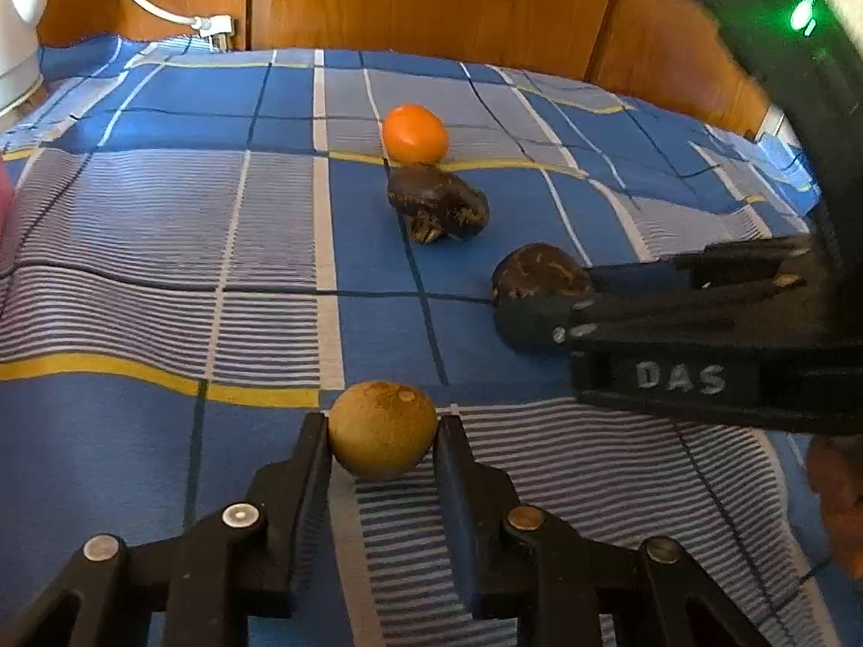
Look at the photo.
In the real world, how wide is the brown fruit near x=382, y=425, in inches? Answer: about 1.0in
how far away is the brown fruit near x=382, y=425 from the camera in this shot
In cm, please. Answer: about 10.6cm
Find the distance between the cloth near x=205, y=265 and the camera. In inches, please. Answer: about 6.9in
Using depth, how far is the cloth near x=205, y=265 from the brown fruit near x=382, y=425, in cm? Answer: about 10.7cm
